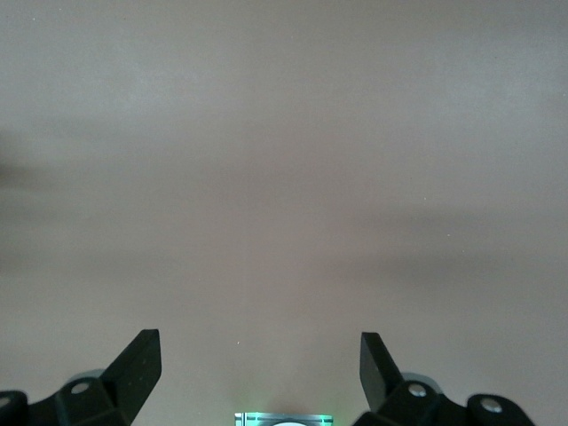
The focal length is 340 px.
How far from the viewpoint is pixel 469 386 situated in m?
0.659

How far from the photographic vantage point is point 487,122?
1.806 ft

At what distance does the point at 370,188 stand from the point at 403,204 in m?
0.064

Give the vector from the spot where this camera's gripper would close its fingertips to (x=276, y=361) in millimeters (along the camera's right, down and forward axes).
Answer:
(-8, 220, 487)

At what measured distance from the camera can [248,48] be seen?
1.727ft

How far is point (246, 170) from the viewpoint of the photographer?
0.569 metres

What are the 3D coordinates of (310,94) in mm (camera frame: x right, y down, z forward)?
(38, -190, 542)

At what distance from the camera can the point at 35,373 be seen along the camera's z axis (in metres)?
0.659

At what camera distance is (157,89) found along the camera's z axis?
0.540m

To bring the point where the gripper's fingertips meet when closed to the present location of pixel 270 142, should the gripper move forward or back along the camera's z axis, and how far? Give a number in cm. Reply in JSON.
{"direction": "forward", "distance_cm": 39.5}

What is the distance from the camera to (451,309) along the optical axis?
0.624m

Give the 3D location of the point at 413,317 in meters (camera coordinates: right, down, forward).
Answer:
(0.233, 0.189, 0.628)

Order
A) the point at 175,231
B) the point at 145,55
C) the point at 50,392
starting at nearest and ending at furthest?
the point at 145,55 → the point at 175,231 → the point at 50,392

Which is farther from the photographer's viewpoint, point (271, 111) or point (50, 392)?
point (50, 392)

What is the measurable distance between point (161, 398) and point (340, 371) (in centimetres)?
35.7

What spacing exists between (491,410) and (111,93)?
2.007 ft

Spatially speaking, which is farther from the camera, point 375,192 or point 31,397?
point 31,397

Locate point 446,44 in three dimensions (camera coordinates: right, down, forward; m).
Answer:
(0.247, -0.261, 0.524)

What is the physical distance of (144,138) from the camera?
55.8 centimetres

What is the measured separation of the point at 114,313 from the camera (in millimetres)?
630

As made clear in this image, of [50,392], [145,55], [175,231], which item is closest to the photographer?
[145,55]

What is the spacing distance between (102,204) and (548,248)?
77.8 centimetres

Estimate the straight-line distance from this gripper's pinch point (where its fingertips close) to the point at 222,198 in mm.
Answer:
436

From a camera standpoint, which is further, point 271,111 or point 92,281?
point 92,281

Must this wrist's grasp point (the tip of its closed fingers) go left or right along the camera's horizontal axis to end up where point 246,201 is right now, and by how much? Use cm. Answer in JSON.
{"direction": "left", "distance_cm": 5.7}

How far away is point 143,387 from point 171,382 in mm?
612

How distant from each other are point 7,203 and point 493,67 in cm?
83.1
